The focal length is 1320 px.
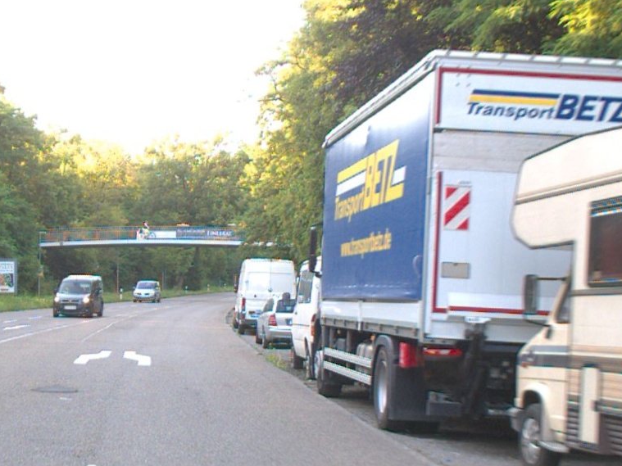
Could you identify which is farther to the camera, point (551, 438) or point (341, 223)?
point (341, 223)

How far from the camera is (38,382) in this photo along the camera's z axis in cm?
1970

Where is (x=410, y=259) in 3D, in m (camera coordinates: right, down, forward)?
(1.04, 0.27, 14.22)

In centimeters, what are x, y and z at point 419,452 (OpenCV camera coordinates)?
(102, 200, 1279)

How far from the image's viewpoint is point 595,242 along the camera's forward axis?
35.8ft

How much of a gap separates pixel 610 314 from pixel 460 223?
3.34 metres

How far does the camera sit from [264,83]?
259 feet

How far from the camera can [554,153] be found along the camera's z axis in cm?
1182

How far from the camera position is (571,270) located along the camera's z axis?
12.0 m

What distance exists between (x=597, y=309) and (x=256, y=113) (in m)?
69.4

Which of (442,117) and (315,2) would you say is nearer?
(442,117)

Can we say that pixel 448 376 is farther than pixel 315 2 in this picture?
No

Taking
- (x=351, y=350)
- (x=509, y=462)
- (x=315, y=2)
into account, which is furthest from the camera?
(x=315, y=2)

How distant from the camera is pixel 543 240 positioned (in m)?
11.8

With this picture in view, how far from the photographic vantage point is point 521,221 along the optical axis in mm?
12505

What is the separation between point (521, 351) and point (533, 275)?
4.88 ft

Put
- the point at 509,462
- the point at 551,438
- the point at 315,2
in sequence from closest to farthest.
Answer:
the point at 551,438, the point at 509,462, the point at 315,2

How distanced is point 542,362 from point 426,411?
11.1 feet

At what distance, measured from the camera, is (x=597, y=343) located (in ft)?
35.2

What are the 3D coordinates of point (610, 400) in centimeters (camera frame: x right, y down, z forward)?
(226, 122, 1044)

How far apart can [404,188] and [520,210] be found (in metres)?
2.89

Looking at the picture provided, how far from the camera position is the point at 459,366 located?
45.3 feet

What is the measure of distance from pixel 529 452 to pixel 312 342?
1323cm
